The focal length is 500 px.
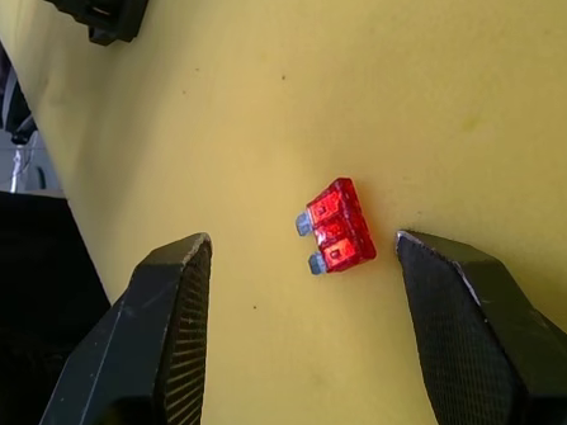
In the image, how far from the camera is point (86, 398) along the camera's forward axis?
58mm

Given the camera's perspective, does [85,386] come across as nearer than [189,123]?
Yes

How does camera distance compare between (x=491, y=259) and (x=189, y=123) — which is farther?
(x=189, y=123)

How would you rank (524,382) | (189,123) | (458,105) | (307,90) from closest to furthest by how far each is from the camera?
(524,382), (458,105), (307,90), (189,123)

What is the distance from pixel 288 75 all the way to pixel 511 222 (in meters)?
0.072

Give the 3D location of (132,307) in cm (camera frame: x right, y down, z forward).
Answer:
(-2.1, 1.3, 6.9)

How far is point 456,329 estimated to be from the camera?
0.074 meters

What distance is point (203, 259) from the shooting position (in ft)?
0.313

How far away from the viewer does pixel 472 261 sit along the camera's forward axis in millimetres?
76

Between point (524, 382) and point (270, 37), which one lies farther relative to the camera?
point (270, 37)

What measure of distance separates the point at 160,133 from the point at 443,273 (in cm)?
13.9

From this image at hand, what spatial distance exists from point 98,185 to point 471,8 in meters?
0.191

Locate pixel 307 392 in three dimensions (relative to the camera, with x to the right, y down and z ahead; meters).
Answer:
(0.006, 0.046, 0.126)

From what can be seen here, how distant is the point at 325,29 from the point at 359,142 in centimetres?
3.2

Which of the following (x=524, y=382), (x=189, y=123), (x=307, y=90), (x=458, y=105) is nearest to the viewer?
(x=524, y=382)

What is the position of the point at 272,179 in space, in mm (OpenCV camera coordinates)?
(-3, -9, 139)

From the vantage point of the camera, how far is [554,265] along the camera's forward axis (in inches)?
3.28

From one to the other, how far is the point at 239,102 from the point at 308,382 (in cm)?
8.4

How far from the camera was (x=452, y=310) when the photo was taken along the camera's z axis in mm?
76

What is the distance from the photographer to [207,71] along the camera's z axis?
165 mm

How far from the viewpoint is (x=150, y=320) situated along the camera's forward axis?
2.61 inches

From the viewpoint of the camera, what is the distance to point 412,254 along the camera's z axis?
0.093 m

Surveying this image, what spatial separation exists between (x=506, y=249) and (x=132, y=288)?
0.064 m
